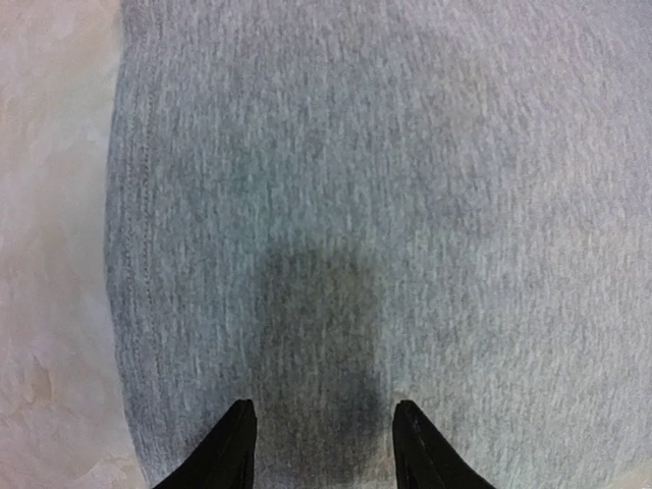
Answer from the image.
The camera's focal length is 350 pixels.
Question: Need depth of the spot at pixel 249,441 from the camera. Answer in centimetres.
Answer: Approximately 8.6 centimetres.

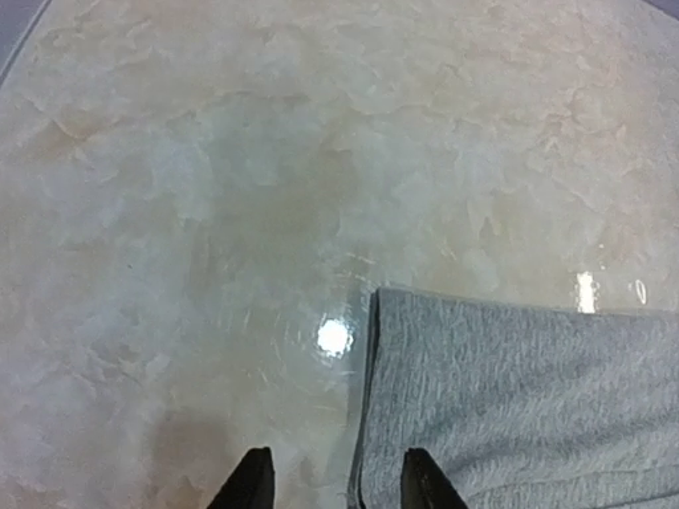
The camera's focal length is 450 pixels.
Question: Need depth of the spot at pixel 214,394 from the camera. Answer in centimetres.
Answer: Approximately 19.4 centimetres.

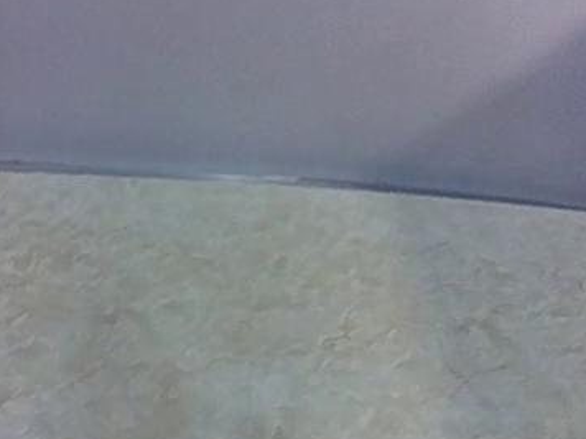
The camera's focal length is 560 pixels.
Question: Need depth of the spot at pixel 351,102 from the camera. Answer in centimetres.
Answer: Approximately 62.0 centimetres.

